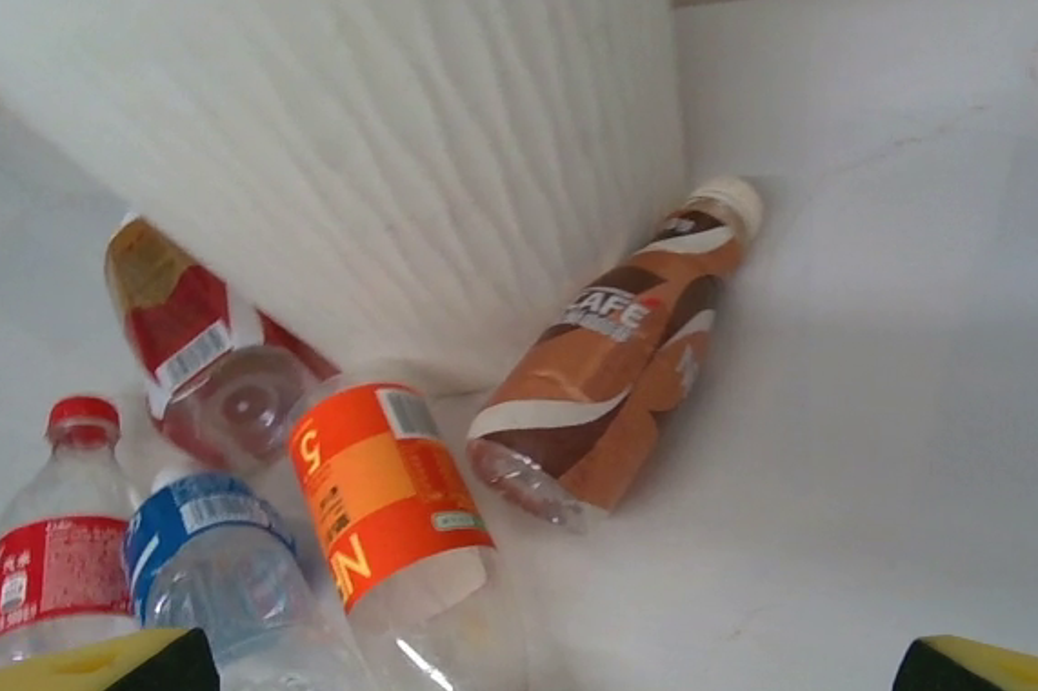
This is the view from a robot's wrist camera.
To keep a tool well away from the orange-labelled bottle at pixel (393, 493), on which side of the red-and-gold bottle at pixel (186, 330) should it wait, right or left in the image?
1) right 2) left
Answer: 2
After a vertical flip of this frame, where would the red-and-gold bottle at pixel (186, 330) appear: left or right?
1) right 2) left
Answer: 2
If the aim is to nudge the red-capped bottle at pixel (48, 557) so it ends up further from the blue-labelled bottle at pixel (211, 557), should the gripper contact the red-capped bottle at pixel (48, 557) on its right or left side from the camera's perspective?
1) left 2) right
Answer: 2
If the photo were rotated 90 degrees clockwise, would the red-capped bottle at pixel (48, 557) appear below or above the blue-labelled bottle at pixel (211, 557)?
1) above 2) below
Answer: 1
